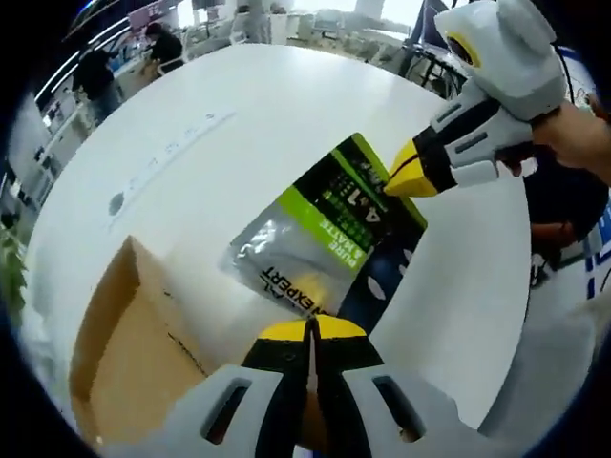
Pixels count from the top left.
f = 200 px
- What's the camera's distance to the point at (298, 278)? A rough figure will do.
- Maybe 0.13 metres.
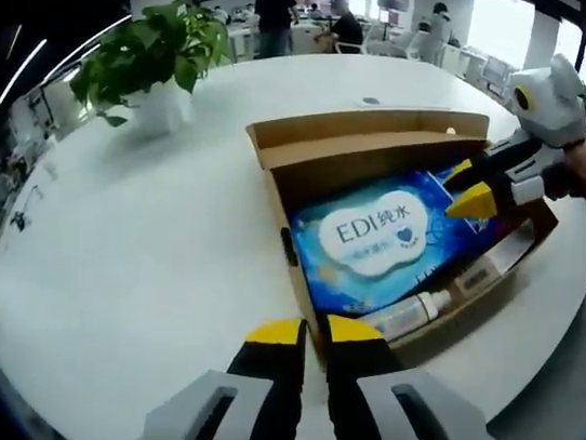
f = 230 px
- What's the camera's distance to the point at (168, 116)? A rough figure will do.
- Maybe 0.40 metres.
